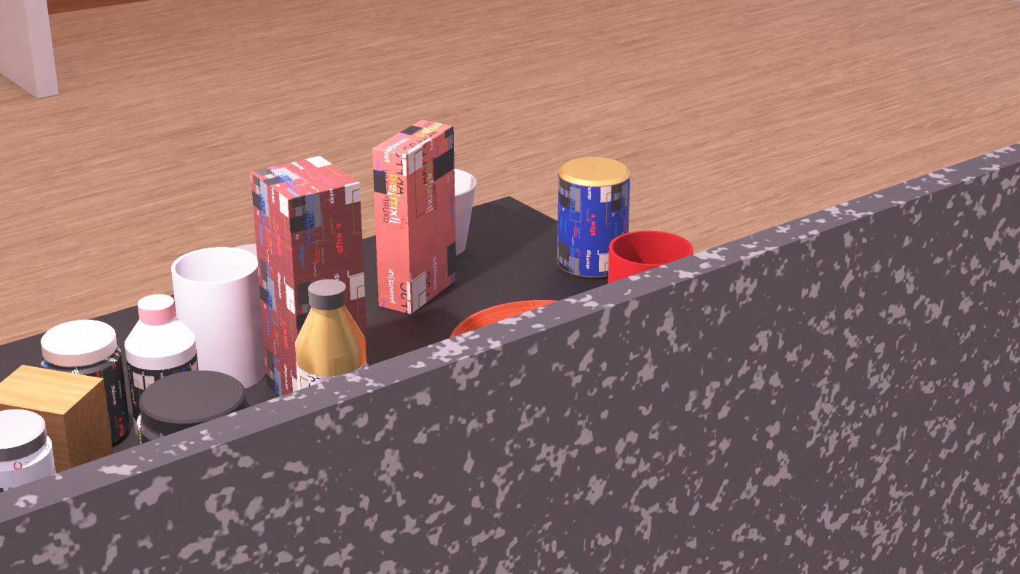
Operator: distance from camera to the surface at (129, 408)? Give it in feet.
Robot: 4.7
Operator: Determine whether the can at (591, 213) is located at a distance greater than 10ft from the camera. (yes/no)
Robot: No
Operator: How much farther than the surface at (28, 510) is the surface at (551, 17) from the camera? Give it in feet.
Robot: 13.9
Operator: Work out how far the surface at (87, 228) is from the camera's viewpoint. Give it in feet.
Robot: 11.4
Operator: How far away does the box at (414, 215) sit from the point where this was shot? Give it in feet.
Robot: 5.2
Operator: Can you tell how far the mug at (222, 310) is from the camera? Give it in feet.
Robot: 4.7
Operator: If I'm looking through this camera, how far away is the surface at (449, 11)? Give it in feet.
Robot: 16.1
